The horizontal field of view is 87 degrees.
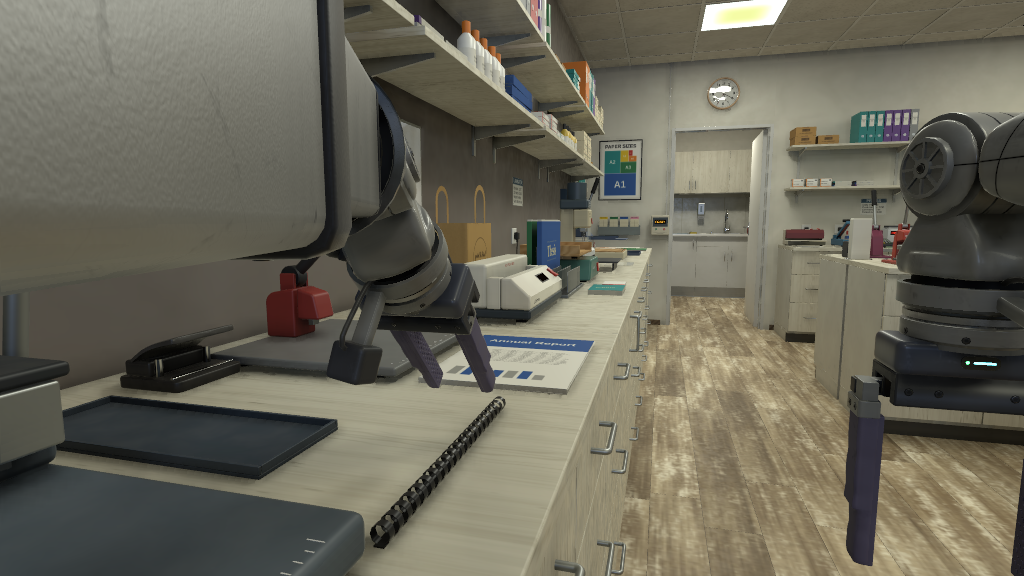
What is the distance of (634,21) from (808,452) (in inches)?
134.30

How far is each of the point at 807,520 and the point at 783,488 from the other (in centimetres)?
24.0

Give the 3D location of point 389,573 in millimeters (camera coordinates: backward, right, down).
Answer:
(-345, -78, 183)

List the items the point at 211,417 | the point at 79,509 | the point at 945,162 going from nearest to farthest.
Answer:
1. the point at 945,162
2. the point at 79,509
3. the point at 211,417

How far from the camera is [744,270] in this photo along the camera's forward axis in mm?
7584

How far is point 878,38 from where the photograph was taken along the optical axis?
4.71 metres

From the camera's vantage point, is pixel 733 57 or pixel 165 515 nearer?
pixel 165 515

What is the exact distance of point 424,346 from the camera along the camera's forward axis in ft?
1.55

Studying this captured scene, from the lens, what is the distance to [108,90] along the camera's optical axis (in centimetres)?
3.6

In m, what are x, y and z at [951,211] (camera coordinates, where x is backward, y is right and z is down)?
(-0.304, 0.248, -0.043)

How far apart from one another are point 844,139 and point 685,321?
230.6cm

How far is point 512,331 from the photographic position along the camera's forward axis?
1.11m

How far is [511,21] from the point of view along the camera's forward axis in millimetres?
2020

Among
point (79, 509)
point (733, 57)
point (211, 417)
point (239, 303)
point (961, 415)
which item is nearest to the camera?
point (79, 509)

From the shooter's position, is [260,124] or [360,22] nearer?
[260,124]

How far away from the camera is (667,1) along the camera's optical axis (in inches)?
153.77

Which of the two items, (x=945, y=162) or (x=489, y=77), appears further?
(x=489, y=77)

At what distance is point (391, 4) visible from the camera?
1.00 m

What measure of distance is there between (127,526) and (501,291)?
0.91 metres

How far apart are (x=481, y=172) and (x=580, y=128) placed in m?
2.19

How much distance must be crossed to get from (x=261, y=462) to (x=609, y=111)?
5.63 m

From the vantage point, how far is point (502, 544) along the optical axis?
0.38 metres

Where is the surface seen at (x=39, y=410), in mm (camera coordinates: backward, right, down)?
(-381, -334, 86)
